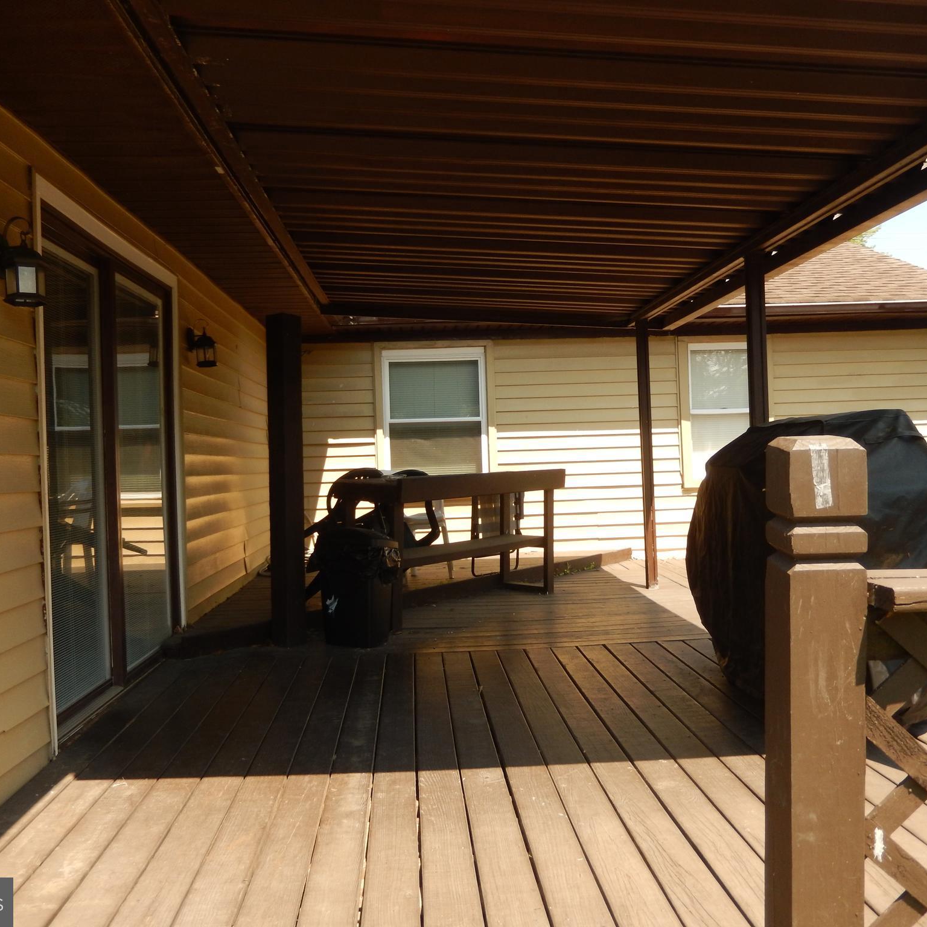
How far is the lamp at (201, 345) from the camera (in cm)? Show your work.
Edges: (202, 326), (202, 368)
Physical span ≈ 25.6 cm
Span in pixels = 368 - 326 = 42 px
Focal length ≈ 890 px
Depth = focal length * physical span / span in pixels = 890 * 25.6 / 42 = 542.5 cm
